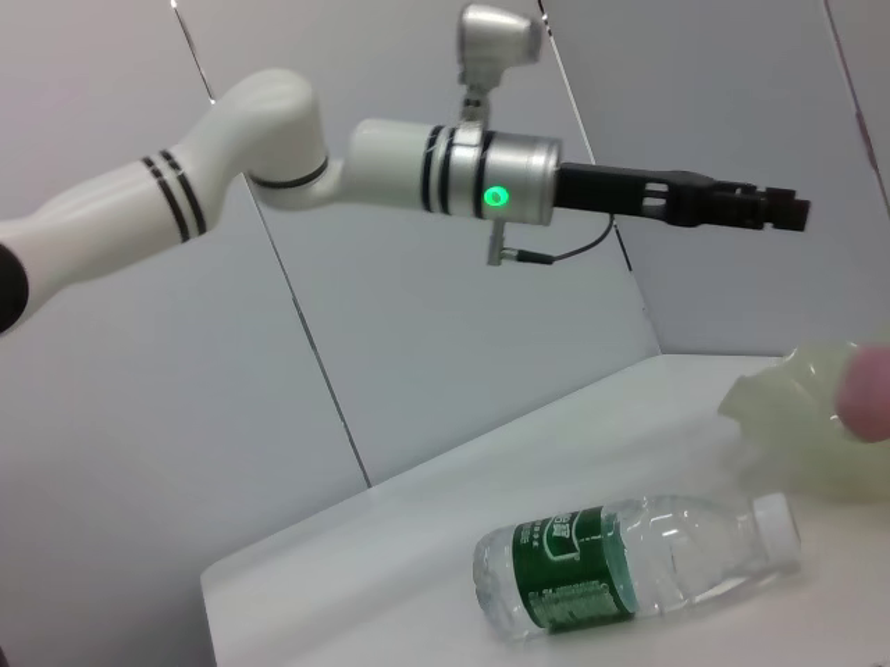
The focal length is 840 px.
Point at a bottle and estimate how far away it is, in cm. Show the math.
Location: (632, 567)
Endpoints: (476, 588), (795, 529)
Apparent size = √((795 − 476)² + (588 − 529)²) = 324 px
Real size ≈ 18.3 cm
Distance from the camera = focal length × real size ÷ apparent size = 840 × 18.3 ÷ 324 = 47.4 cm
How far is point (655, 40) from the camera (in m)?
0.85
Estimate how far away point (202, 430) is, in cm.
91.4
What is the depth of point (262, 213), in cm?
92.5
